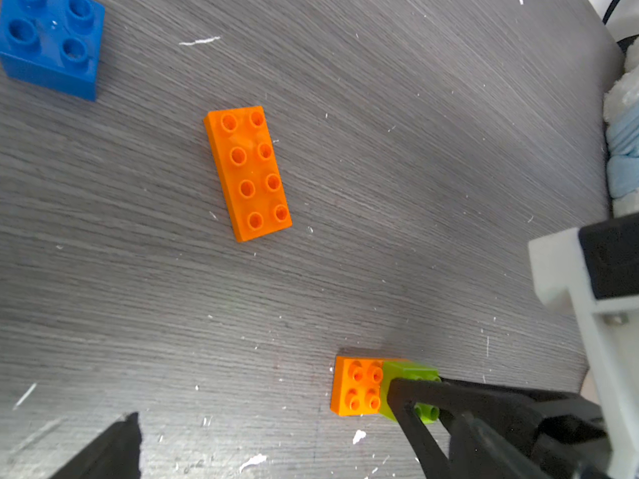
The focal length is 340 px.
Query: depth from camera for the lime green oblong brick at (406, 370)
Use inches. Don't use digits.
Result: eight inches
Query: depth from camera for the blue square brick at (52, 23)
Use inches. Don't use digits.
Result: five inches
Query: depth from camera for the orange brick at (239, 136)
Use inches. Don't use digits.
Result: seven inches
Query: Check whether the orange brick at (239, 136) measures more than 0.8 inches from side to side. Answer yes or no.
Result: yes
